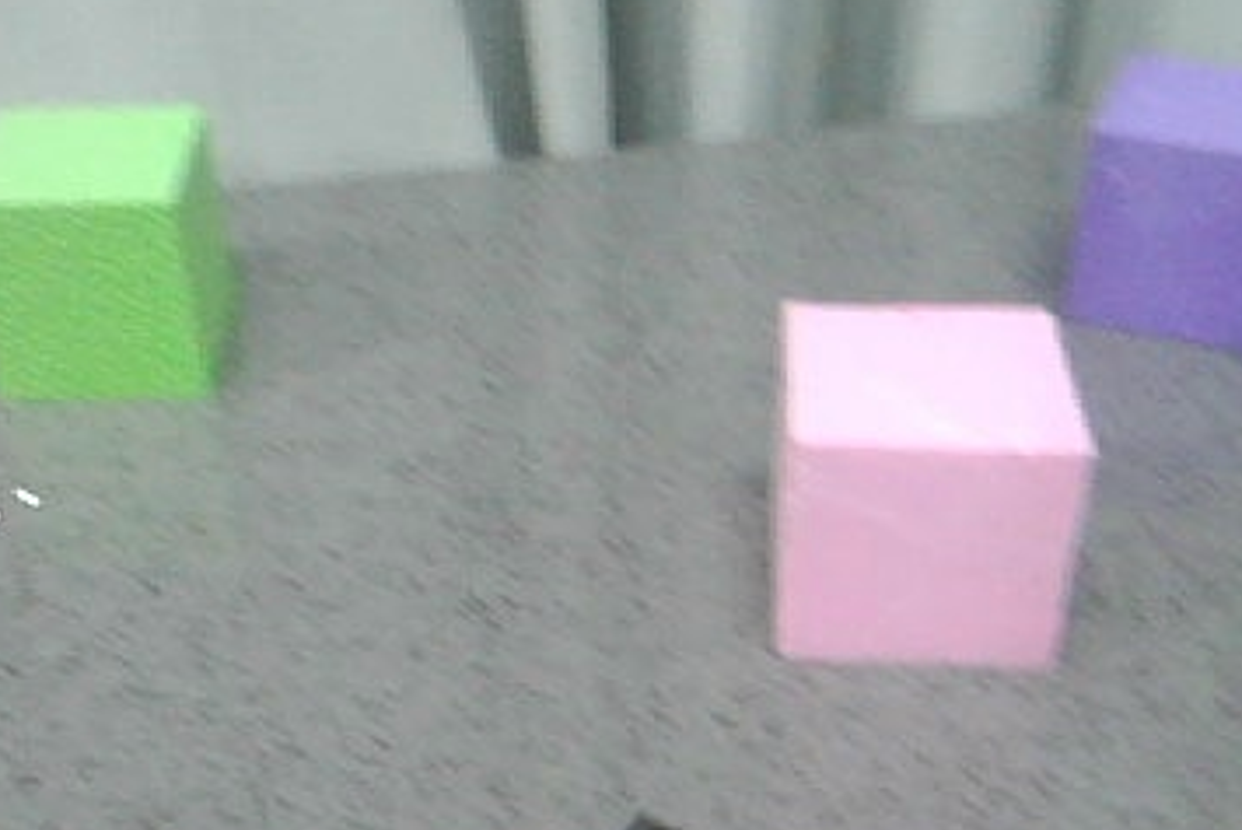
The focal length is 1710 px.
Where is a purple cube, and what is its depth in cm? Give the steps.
Pixel: (1201, 145)
Endpoints: (1171, 335), (1222, 66)
Size in the image = sqrt((1222 - 1171)**2 + (335 - 66)**2) = 274 px
Physical size ~ 8.0 cm
Distance from the camera = focal length * physical size / size in the image = 1710 * 8.0 / 274 = 49.9 cm
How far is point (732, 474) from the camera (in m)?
0.453
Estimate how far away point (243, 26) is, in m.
0.570
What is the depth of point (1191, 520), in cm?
43.6
